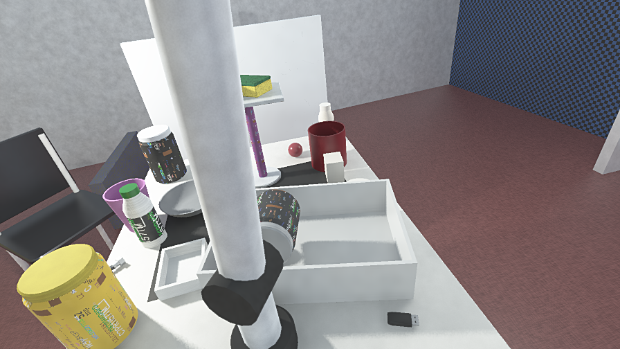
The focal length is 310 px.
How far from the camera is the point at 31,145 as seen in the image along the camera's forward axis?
154.2cm

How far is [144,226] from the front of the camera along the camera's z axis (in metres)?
0.565

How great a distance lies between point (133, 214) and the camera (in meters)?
0.546

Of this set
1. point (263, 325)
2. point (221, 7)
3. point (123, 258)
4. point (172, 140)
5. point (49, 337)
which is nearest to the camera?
point (221, 7)

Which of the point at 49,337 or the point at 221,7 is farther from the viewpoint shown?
the point at 49,337

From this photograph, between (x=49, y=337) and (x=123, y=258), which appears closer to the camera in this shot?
(x=123, y=258)

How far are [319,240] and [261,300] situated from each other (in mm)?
256

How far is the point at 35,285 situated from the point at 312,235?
38.7 cm

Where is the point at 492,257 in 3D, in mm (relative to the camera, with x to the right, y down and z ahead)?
(965, 438, 1622)

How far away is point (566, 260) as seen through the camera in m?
1.559

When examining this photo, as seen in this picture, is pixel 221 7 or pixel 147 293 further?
pixel 147 293

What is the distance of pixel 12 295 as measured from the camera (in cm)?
175.8

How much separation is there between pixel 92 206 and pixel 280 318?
164.1cm

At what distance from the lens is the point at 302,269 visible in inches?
16.28

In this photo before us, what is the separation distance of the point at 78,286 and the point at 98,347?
101mm

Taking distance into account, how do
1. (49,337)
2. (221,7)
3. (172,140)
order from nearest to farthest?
(221,7), (172,140), (49,337)

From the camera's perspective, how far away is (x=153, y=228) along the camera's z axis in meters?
0.578

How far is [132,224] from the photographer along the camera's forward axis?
56.1 centimetres

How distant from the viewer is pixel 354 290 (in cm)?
43.4

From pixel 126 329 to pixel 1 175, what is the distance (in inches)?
63.13

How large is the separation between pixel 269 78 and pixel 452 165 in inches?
84.04

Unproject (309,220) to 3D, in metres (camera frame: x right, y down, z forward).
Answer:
(-0.001, 0.091, 0.604)

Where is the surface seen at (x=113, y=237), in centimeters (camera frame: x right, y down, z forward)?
(-134.5, 42.9, 210.1)
